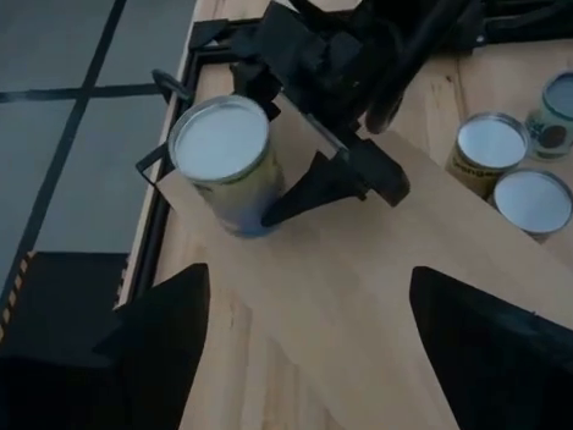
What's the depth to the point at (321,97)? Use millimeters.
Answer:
Looks like 254 mm.
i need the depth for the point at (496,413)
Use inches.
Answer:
2.9 in.
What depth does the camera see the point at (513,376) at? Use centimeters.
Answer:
I'd estimate 6.9 cm.
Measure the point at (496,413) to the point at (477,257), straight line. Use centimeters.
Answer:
I'd say 24.0 cm.
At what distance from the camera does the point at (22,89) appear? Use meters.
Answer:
About 2.016 m.
